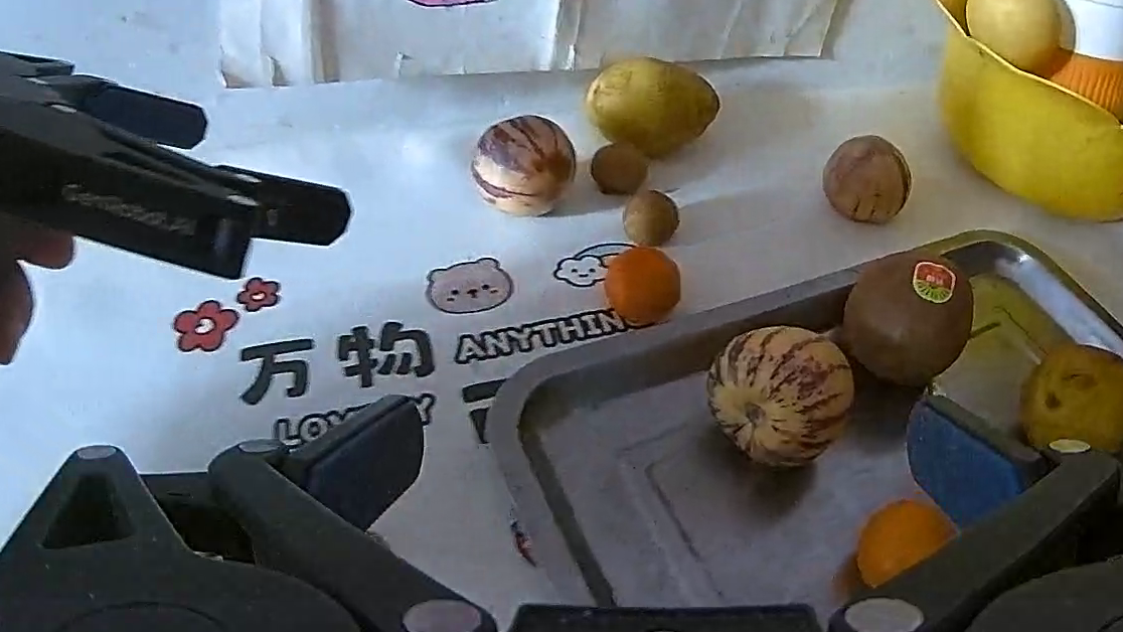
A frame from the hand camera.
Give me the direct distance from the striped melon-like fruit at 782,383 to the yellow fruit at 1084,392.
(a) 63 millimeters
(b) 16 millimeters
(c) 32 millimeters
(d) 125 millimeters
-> d
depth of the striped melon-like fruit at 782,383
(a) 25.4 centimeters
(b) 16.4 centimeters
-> a
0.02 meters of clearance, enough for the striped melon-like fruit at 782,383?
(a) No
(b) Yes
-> a
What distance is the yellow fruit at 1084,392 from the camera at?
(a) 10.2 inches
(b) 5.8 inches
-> a
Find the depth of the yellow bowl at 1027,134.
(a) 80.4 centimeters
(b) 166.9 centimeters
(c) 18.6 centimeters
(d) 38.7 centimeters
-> d
